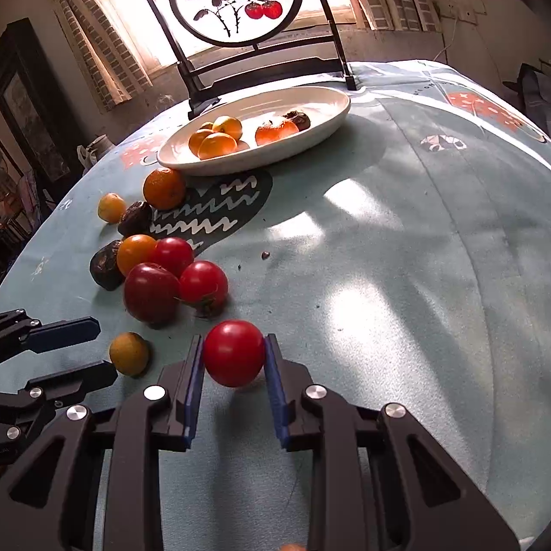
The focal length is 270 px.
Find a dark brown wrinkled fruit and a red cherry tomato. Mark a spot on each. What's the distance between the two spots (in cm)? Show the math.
Dark brown wrinkled fruit: at (137, 216), depth: about 25.6 cm
Red cherry tomato: at (233, 355), depth: about 10.8 cm
Difference in the image plane: about 13.8 cm
Depth difference = 25.6 - 10.8 = 14.8 cm
Distance = sqrt(difference in the image plane^2 + depth difference^2) = sqrt(13.8^2 + 14.8^2) = 20.2 cm
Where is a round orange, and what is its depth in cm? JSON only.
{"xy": [164, 185], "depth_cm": 25.0}
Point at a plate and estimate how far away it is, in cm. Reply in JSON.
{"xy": [326, 106], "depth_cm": 29.3}
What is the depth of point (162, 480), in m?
0.101
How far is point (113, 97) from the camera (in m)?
0.932
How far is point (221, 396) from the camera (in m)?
0.125
